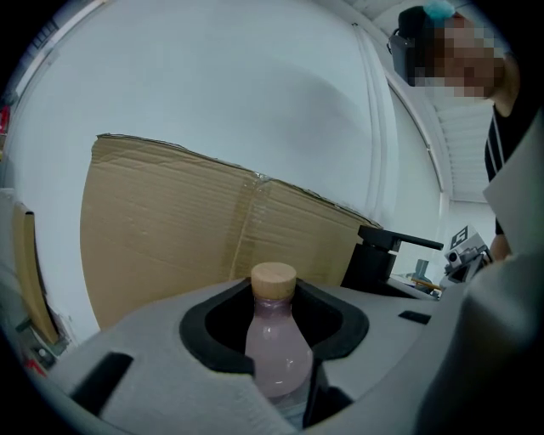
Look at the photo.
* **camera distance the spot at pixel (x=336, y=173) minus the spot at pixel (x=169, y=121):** 109 mm
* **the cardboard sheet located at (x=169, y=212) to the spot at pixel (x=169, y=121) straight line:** 150 mm
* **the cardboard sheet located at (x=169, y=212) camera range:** 142 mm
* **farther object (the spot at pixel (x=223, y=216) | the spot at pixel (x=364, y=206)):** The spot at pixel (x=364, y=206)
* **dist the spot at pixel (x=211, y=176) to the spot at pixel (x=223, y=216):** 55 mm
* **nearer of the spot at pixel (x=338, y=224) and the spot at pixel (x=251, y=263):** The spot at pixel (x=251, y=263)
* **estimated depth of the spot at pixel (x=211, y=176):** 156 mm
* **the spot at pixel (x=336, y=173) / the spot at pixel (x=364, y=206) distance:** 122 mm
